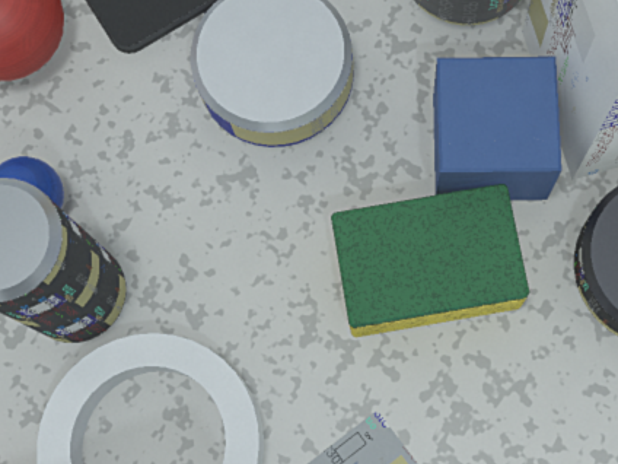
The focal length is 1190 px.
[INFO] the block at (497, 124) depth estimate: 0.58 meters
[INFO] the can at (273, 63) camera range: 0.62 meters
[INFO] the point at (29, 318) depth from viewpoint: 0.54 meters
